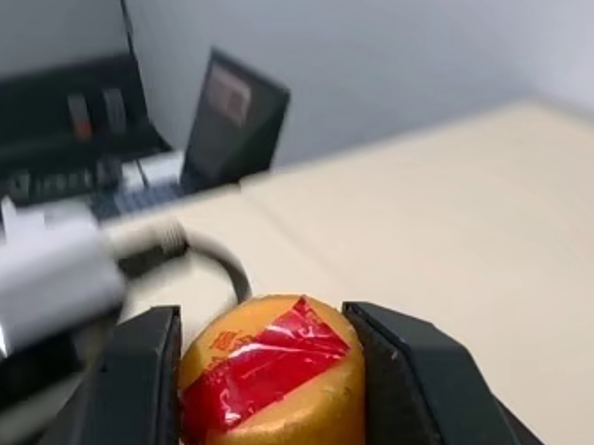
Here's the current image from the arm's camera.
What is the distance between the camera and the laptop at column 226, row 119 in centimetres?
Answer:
93.9 centimetres
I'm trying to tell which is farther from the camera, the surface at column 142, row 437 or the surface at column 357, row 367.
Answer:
the surface at column 357, row 367
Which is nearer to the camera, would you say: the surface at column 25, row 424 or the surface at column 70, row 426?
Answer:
the surface at column 70, row 426
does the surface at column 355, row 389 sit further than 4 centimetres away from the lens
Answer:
yes
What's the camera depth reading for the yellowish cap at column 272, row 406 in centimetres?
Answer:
8.4 centimetres
